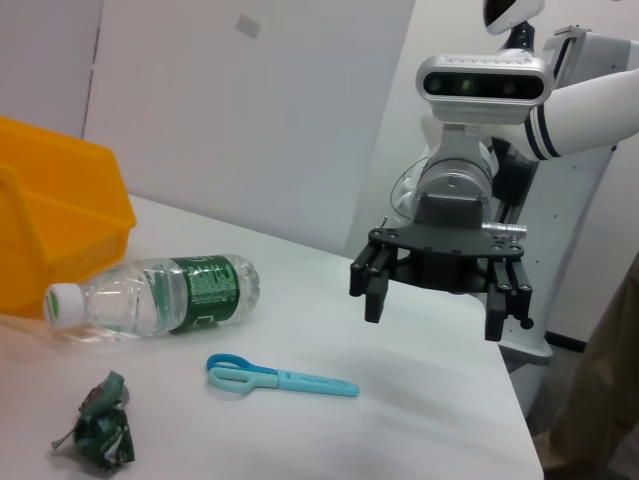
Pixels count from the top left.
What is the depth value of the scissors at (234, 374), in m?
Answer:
Looks like 0.463 m.
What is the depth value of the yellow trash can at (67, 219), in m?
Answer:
Looks like 0.558 m.
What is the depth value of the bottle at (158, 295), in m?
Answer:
Looks like 0.479 m.
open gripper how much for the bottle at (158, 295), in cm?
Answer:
5.9 cm, roughly.
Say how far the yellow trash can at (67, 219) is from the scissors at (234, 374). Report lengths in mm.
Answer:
Best guess: 225 mm.
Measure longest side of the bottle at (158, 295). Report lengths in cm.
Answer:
Estimated 17.8 cm.
